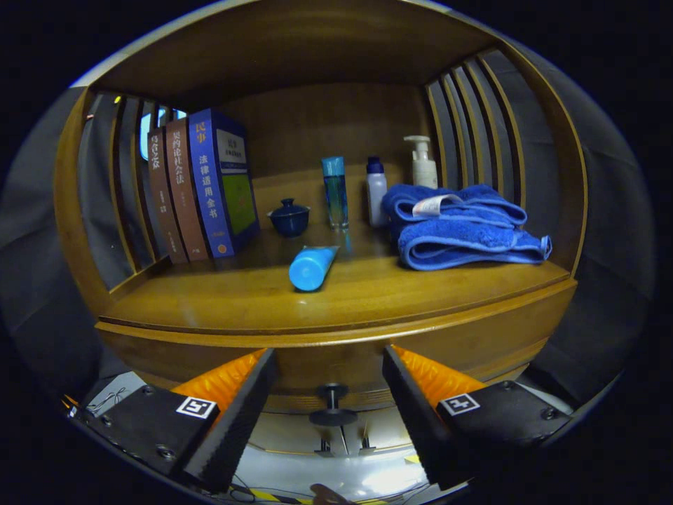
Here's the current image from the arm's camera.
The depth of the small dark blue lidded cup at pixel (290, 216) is 37.0 cm.
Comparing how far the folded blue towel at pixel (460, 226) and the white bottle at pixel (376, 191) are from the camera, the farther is the white bottle.
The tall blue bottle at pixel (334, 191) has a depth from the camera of 37.2 cm.
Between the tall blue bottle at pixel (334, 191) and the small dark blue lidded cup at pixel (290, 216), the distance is 8.7 cm.
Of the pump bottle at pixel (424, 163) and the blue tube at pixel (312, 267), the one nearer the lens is the blue tube.
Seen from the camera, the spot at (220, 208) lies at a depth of 30.3 cm.
